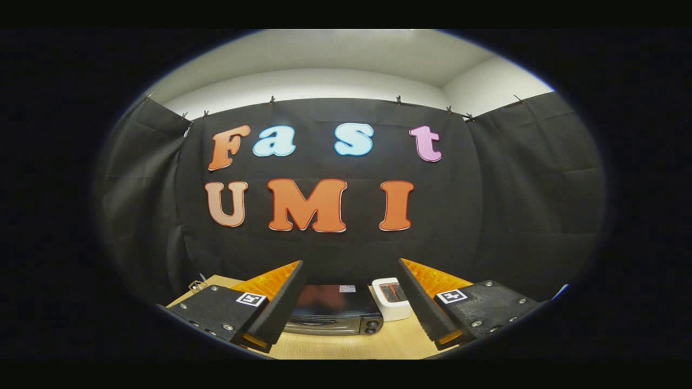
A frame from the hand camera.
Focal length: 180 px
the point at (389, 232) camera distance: 91 centimetres.
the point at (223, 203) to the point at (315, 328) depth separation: 48 centimetres.
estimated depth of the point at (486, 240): 92 centimetres.
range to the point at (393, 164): 93 centimetres.
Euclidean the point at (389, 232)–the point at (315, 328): 66 centimetres.
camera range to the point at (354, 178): 91 centimetres.
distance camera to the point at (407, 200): 92 centimetres.
